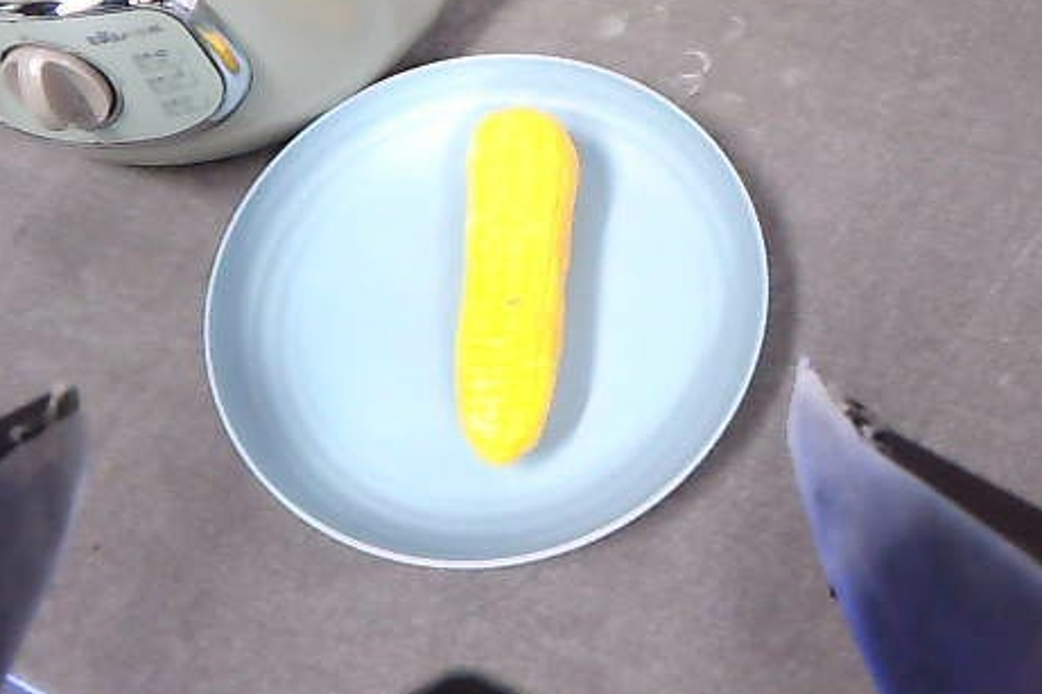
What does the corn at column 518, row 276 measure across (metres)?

I'd say 0.035 metres.

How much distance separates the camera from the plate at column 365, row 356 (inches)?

It's 14.7 inches away.

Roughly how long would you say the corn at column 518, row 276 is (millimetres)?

My estimate is 129 millimetres.

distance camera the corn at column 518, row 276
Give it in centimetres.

Close to 34.4 centimetres.

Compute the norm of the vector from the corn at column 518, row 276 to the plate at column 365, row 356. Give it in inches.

It comes to 2.7 inches.

